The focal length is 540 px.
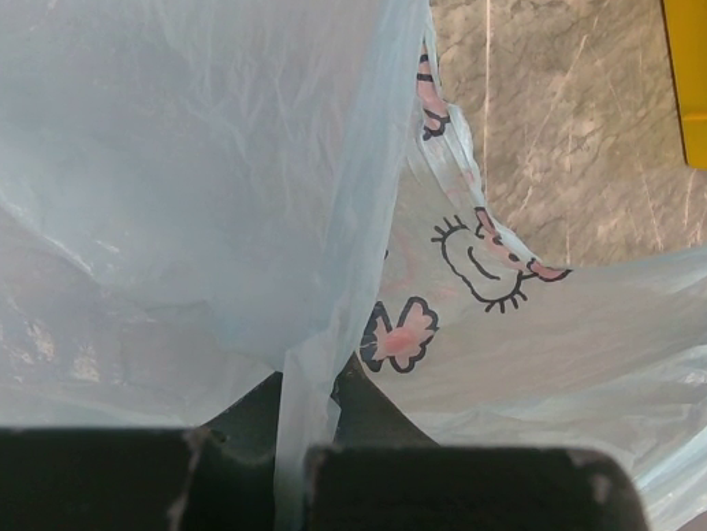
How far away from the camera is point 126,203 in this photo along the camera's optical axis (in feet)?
0.780

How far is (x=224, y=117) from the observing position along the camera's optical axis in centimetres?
24.8

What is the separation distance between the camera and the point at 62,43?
217mm

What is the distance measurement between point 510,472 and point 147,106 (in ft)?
0.789

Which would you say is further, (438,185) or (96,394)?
(438,185)

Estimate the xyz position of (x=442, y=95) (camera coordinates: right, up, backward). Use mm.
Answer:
(51, 97, -306)

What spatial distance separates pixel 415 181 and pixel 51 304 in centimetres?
18.8

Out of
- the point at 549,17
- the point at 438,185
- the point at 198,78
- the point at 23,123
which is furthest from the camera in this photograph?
the point at 549,17

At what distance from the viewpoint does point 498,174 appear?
1.128 ft

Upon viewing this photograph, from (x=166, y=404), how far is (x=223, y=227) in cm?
9.1

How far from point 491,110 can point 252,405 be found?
0.288 metres

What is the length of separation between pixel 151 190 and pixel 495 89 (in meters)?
0.213

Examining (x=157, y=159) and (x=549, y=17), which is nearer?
(x=157, y=159)

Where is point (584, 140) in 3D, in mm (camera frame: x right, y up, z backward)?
(161, 87, -374)

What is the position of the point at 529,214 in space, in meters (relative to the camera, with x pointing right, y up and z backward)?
(0.119, 0.035, -0.363)

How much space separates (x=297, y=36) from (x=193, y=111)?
2.42 inches

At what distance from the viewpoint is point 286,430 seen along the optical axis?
0.259ft

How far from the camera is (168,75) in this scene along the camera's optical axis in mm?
237

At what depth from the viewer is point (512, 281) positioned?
0.278 metres

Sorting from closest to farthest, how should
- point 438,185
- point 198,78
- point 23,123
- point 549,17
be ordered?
point 23,123
point 198,78
point 438,185
point 549,17

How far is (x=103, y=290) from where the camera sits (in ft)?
0.791

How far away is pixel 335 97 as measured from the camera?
0.850ft

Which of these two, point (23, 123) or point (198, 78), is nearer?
point (23, 123)
